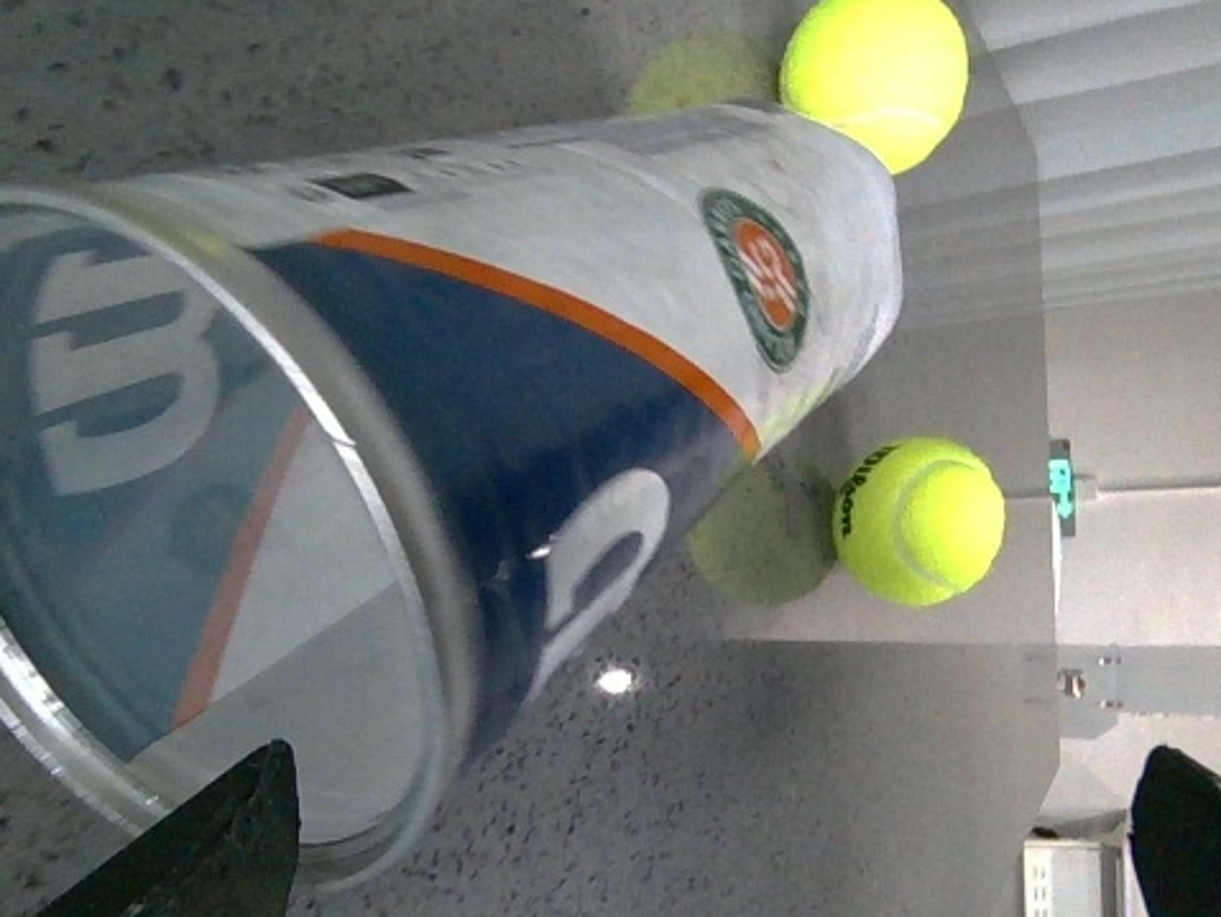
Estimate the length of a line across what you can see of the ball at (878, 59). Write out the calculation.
True span: about 6.4 cm
Edges: (808, 15), (959, 111)
Span in pixels = sqrt((959 - 808)^2 + (111 - 15)^2) = 179 px
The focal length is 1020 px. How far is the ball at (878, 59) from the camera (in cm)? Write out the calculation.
Depth = focal length * true span / span in pixels = 1020 * 6.4 / 179 = 36.5 cm
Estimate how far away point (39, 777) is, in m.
0.13
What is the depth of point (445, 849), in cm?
20.2
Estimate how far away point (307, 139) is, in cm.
17.5
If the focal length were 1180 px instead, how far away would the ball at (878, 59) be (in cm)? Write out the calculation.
Depth = focal length * true span / span in pixels = 1180 * 6.4 / 179 = 42.2 cm
